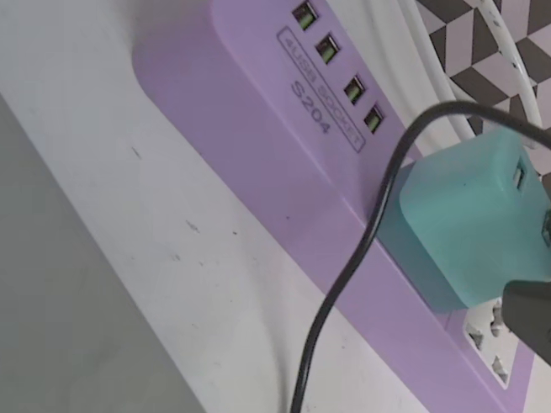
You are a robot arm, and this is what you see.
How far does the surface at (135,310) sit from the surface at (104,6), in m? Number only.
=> 0.08
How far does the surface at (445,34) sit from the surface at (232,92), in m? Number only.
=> 0.24
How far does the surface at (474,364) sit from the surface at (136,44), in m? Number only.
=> 0.14
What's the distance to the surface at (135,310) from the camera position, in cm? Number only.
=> 15
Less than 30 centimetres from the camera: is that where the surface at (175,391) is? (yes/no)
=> yes
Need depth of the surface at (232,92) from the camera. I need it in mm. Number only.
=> 185
